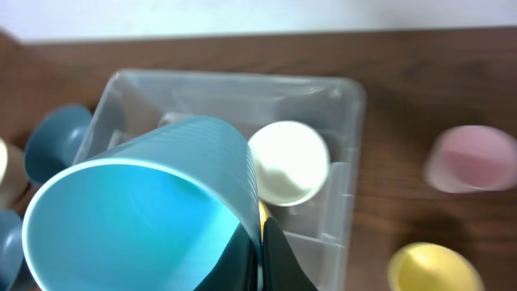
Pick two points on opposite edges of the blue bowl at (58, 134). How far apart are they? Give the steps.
Real size: about 16.6 cm
Edges: (35, 184), (71, 105)
Apparent size = sqrt((71 - 35)^2 + (184 - 105)^2) = 87 px
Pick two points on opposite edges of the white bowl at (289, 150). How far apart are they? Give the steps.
Real size: about 11.8 cm
Edges: (283, 121), (299, 203)
Apparent size = sqrt((299 - 283)^2 + (203 - 121)^2) = 84 px
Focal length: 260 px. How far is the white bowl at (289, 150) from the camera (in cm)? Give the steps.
Depth = focal length * real size / apparent size = 260 * 11.8 / 84 = 36.5 cm
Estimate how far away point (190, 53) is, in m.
0.578
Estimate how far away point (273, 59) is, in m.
0.514
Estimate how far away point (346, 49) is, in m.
0.477
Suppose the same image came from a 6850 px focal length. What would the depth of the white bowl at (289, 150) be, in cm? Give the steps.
Depth = focal length * real size / apparent size = 6850 * 11.8 / 84 = 962.3 cm
